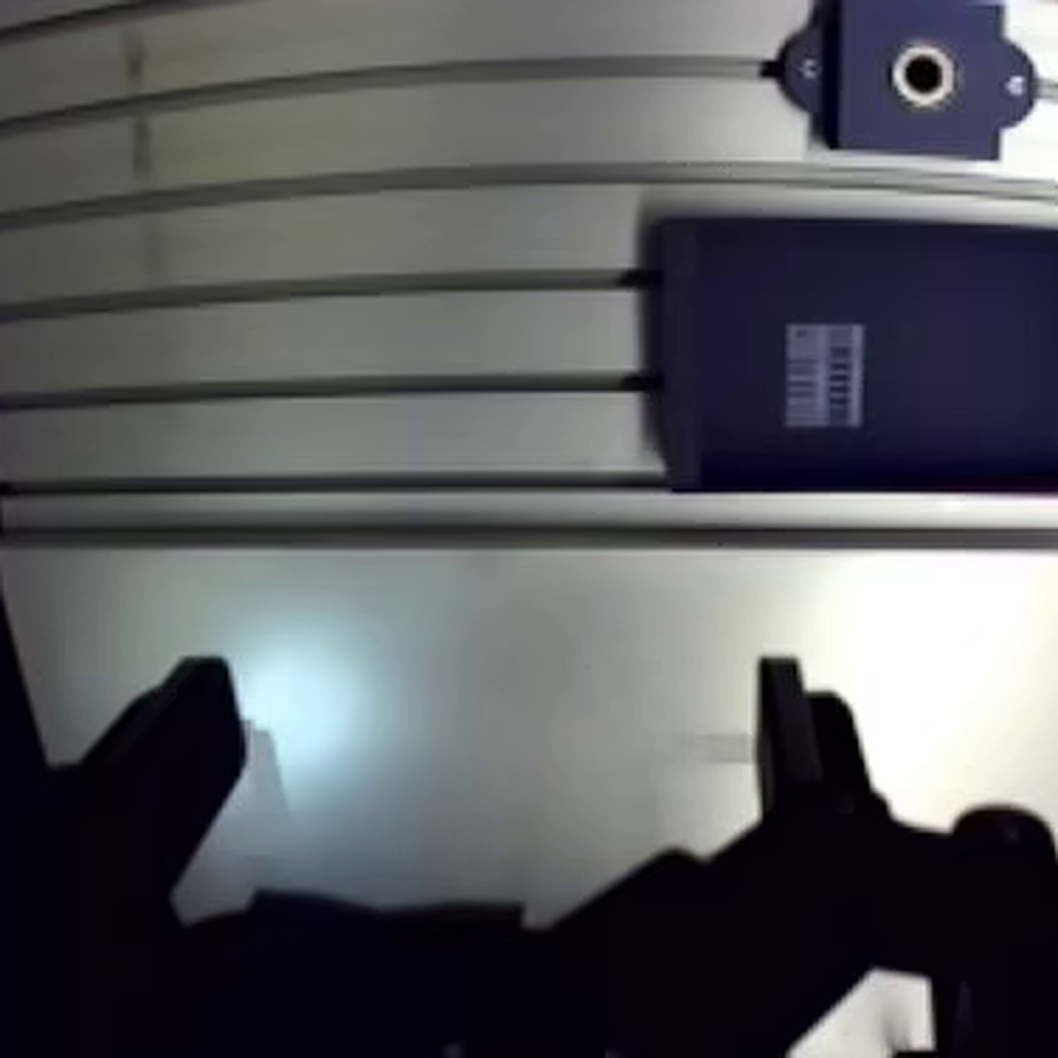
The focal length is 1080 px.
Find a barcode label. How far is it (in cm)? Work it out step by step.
Location: (823, 344)
Opposite edges: (823, 324), (823, 426)
Size in pixels = 426 - 324 = 102 px
True size ≈ 4.9 cm
Distance = focal length × true size / size in pixels = 1080 × 4.9 / 102 = 51.9 cm
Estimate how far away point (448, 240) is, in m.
0.482
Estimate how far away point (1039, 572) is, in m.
0.541
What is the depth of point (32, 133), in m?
0.450
